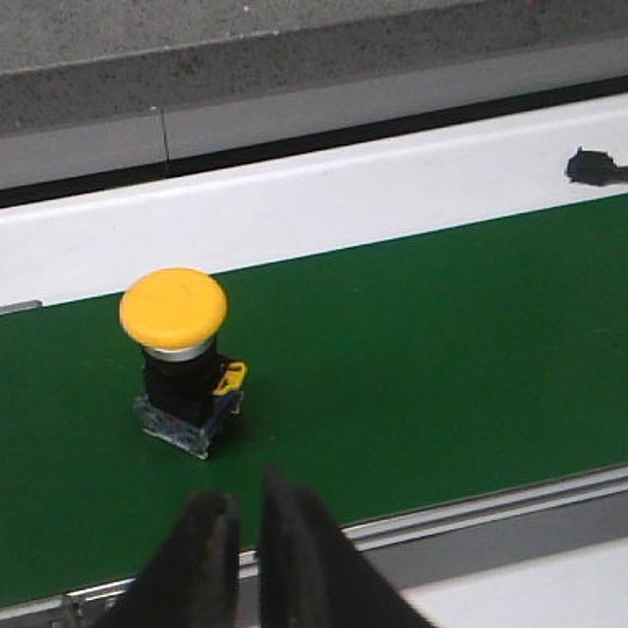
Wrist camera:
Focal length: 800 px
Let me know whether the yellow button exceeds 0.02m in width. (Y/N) Y
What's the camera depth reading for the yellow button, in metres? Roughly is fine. 0.28m
